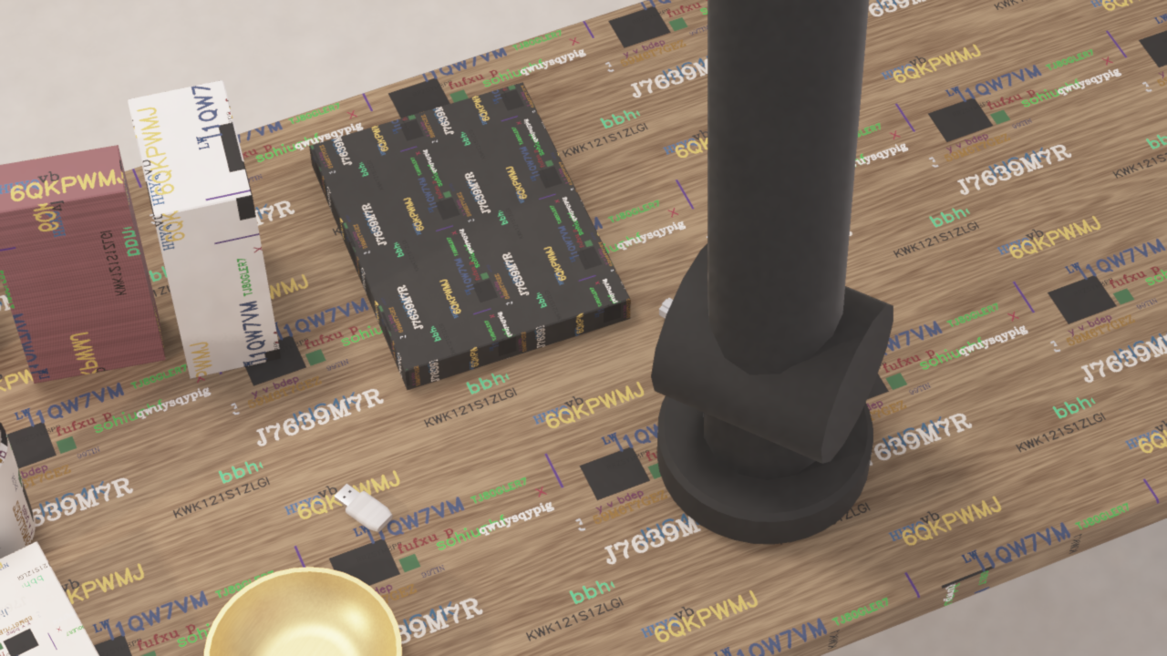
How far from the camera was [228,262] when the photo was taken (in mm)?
1629

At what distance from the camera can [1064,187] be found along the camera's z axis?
1805mm

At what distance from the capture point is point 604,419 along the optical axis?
5.563ft

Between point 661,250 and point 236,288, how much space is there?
0.300 metres

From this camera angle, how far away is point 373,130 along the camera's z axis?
1.807 m

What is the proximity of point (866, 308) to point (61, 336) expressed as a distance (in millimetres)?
522

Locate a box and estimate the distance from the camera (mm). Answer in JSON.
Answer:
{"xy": [76, 265], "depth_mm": 1624}

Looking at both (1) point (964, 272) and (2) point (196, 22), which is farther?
(2) point (196, 22)

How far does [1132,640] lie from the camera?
242.6 cm

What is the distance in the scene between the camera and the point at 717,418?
160.1cm

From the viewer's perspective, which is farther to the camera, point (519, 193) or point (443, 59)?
point (443, 59)

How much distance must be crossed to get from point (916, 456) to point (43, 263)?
56.5cm

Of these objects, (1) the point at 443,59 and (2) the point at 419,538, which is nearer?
(2) the point at 419,538

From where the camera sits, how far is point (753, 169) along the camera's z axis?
1.358 metres

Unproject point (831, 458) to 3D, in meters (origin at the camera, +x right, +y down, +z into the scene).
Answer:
(0.150, 0.079, 1.580)

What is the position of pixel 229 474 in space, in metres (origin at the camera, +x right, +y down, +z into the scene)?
(-0.227, 0.094, 1.673)

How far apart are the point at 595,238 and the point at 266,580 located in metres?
0.334

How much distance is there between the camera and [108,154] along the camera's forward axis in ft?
5.228
